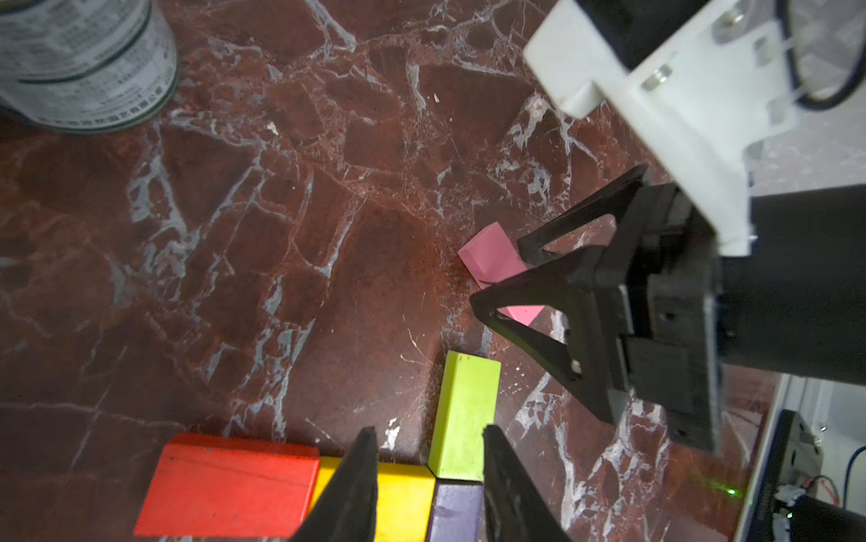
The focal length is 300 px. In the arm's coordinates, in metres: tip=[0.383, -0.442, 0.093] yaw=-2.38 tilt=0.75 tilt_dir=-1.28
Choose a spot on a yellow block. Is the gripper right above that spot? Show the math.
Yellow block: at (404, 497)
Where the gripper would land: (376, 394)
Gap right in the picture ~ 0.013 m
Gap up in the picture ~ -0.044 m
Picture right, in the arm's axes = (cos(yaw), sin(yaw)) = (cos(-2.38), sin(-2.38)) = (-0.724, -0.690)
Picture up, in the arm's axes = (-sin(yaw), cos(yaw)) = (0.690, -0.724)
Move = gap right * picture right + gap up * picture up = 0.013 * (-0.724, -0.690) + (-0.044) * (0.690, -0.724) = (-0.040, 0.023) m
Target = tip + move = (0.383, -0.442) + (-0.040, 0.023) = (0.343, -0.419) m
Length of the move = sqrt((-0.040)**2 + 0.023**2) = 0.046 m
Lined up (within 0.02 m)? 0.046 >= 0.02, so no
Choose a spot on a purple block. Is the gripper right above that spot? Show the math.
Purple block: at (456, 511)
Where the gripper would land: (376, 394)
Gap right in the picture ~ 0.041 m
Gap up in the picture ~ -0.056 m
Picture right, in the arm's axes = (cos(yaw), sin(yaw)) = (cos(-2.38), sin(-2.38)) = (-0.724, -0.690)
Picture up, in the arm's axes = (-sin(yaw), cos(yaw)) = (0.690, -0.724)
Move = gap right * picture right + gap up * picture up = 0.041 * (-0.724, -0.690) + (-0.056) * (0.690, -0.724) = (-0.068, 0.012) m
Target = tip + move = (0.383, -0.442) + (-0.068, 0.012) = (0.315, -0.430) m
Length of the move = sqrt((-0.068)**2 + 0.012**2) = 0.069 m
Lined up (within 0.02 m)? 0.069 >= 0.02, so no
